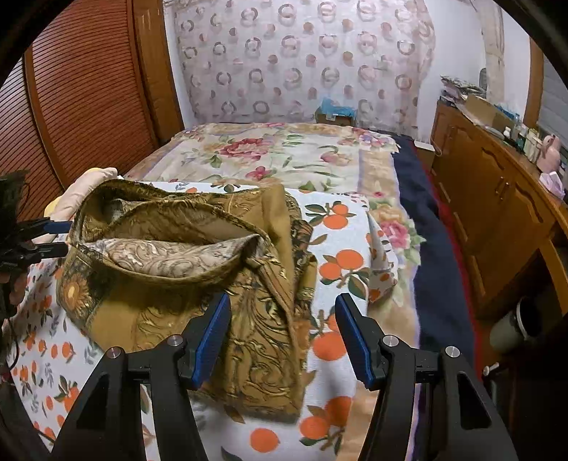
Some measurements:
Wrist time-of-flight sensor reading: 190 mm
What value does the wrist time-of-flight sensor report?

The wrist time-of-flight sensor reports 190 mm.

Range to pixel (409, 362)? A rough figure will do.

roughly 7 centimetres

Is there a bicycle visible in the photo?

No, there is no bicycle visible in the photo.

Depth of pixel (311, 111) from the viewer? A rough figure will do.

roughly 177 centimetres

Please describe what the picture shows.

The picture shows a room in which a crumpled olive-brown patterned cloth lies on a white surface with an orange floral print, with dark gripper jaws in the foreground, a patterned curtain behind and wooden furniture to the right.

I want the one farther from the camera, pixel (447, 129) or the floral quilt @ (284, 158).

pixel (447, 129)

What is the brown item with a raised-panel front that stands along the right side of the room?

A wooden cabinet

